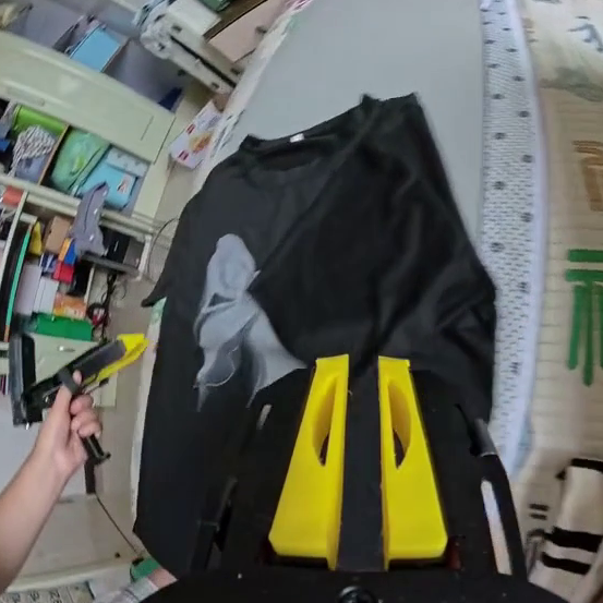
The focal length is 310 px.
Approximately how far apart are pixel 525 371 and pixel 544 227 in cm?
12.5

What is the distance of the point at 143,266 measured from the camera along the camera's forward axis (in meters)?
1.96

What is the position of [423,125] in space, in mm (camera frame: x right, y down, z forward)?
(123, -202, 302)

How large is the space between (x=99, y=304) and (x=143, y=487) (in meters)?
2.14

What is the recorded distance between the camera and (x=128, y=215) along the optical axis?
1817 mm

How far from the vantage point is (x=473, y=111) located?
10.83 inches

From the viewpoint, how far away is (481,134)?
0.859 feet

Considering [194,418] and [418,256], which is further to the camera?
[194,418]

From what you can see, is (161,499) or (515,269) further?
(161,499)

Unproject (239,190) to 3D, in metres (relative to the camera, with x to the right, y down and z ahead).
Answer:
(-0.102, -0.178, 0.486)

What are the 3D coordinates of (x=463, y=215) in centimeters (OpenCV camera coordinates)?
(14.1, -8.4, 25.0)

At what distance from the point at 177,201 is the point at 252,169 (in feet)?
5.34

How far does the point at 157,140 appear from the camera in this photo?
1.97 metres

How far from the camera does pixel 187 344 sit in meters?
0.46

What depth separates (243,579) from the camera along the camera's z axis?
41 millimetres

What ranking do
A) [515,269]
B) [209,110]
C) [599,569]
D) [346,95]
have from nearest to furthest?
[599,569] < [515,269] < [346,95] < [209,110]

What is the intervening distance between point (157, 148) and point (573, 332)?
8.020 feet

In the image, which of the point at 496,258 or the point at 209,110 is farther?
the point at 209,110

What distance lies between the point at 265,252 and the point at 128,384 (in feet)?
6.27

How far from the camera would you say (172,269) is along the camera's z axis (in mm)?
559

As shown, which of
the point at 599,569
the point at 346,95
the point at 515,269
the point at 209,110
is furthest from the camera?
the point at 209,110

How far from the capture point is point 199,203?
56.9 centimetres

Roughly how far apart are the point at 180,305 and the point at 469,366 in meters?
0.45
